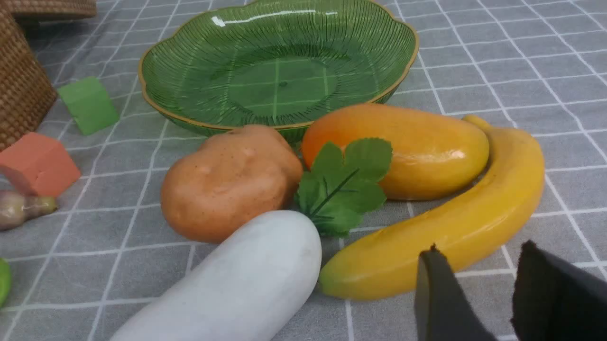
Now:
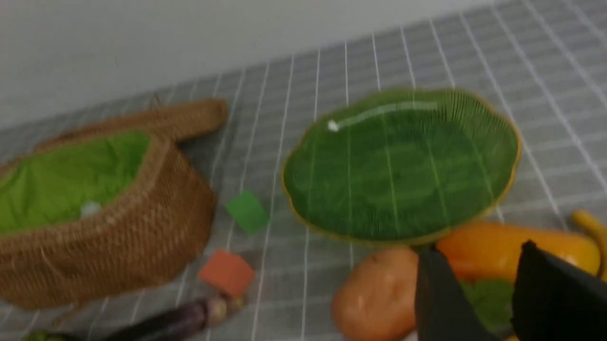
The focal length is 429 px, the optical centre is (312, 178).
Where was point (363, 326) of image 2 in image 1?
[198, 203]
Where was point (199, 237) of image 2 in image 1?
[18, 127]
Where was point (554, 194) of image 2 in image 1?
[445, 108]
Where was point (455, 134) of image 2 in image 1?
[352, 50]
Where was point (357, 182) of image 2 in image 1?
[236, 87]
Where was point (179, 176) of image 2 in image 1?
out of view
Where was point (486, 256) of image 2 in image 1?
[363, 134]
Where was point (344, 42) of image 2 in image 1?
out of view
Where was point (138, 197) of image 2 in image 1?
out of view
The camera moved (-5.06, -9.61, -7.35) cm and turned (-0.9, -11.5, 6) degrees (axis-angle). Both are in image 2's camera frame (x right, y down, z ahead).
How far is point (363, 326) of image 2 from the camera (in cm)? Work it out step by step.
Same point in image 1: (198, 203)
Lens distortion: small
With the camera's turn undone = (198, 203) rotated by (0.9, 11.5, -6) degrees = (289, 203)
Disparity in y = 203 - 326 = -123 px
Pixels from centre = 203 - 178 = 25 px
Depth = (focal length * move down - pixels from centre * move ahead) / disparity = (429 * (-9.61) - 25 * (-7.35)) / (-123) = (-4122.69 - (-183.75)) / (-123) = -3938.94 / (-123) = 32.0 cm
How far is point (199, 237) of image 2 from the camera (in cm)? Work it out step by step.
Same point in image 1: (18, 127)
Lens distortion: small
With the camera's turn undone = (18, 127) rotated by (0.9, 11.5, -6) degrees = (127, 149)
Disparity in y = 149 - 237 = -88 px
Pixels from centre = 149 - 178 = -29 px
Depth = (focal length * move down - pixels from centre * move ahead) / disparity = (429 * (-9.61) - (-29) * (-7.35)) / (-88) = (-4122.69 - 213.15) / (-88) = -4335.84 / (-88) = 49.3 cm
